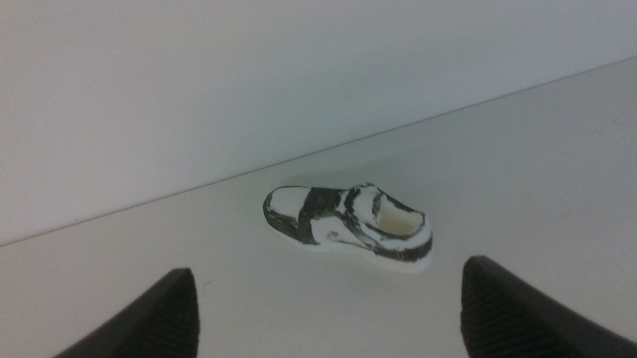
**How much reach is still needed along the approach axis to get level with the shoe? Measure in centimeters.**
25.6 centimetres.

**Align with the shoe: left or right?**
Right.

